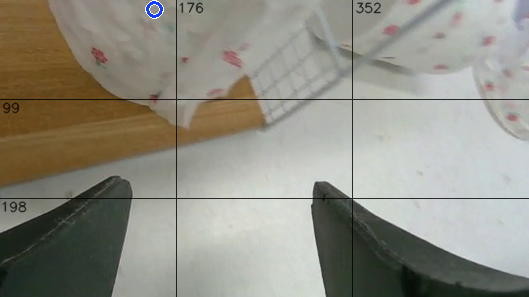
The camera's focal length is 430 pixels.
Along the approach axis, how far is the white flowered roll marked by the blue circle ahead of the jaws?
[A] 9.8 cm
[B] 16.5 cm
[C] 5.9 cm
[C]
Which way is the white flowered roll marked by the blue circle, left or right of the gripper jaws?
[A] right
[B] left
[B]
